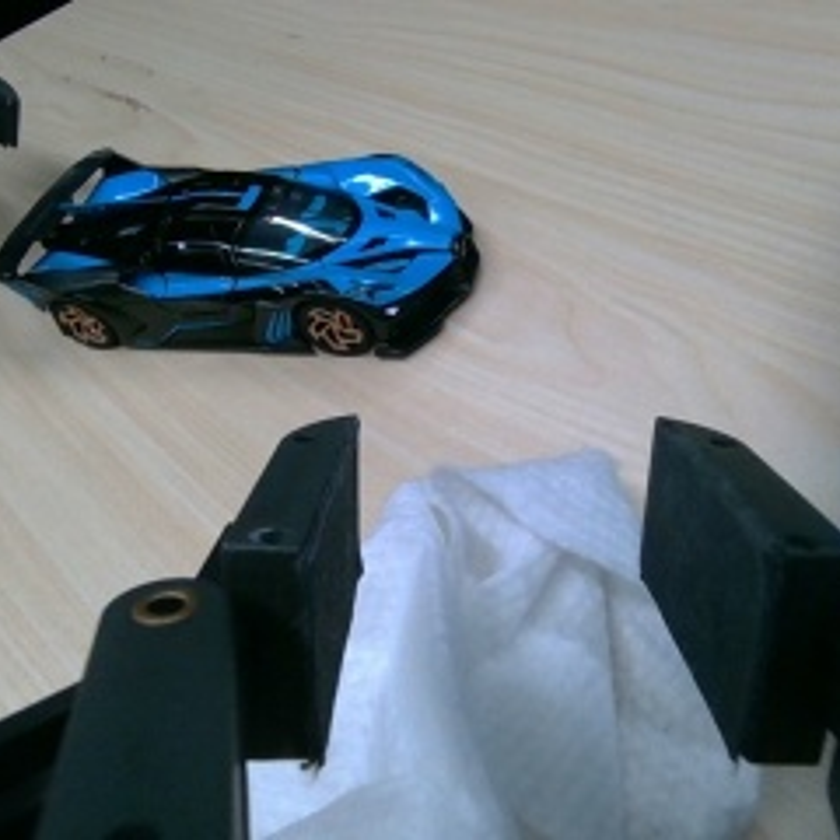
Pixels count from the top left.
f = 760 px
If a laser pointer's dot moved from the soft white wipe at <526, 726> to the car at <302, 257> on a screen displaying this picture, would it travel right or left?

left

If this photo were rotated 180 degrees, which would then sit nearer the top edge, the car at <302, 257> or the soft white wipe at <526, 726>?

the soft white wipe

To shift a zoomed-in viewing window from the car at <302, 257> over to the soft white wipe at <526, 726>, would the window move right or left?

right

